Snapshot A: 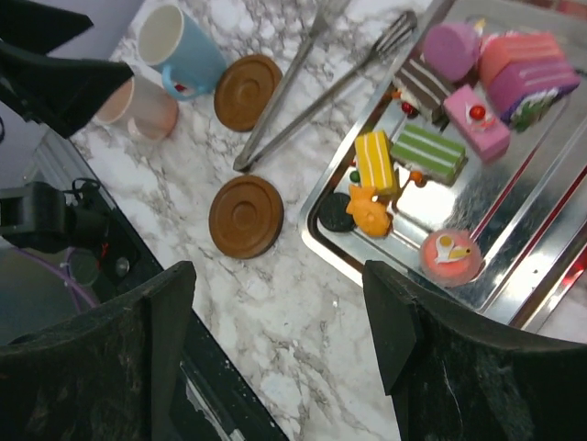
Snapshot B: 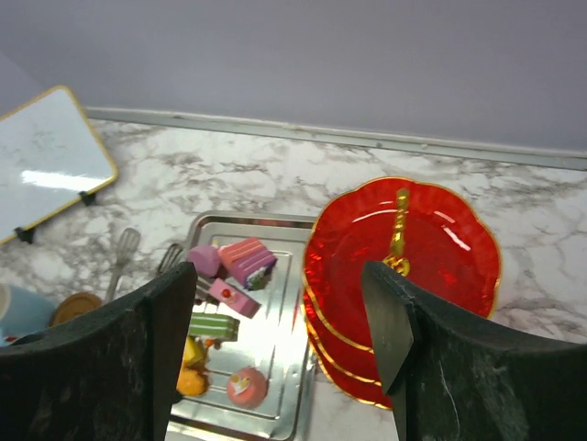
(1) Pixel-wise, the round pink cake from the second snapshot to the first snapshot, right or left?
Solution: right
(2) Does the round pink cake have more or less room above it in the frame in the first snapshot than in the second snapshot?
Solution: less
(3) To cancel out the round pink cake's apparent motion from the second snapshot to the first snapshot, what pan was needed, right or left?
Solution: right
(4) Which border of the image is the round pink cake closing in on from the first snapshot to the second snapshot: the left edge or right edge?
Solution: left edge
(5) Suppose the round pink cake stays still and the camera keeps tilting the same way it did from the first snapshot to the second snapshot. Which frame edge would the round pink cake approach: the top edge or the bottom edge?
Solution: the bottom edge
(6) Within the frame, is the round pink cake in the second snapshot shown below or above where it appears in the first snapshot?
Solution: below
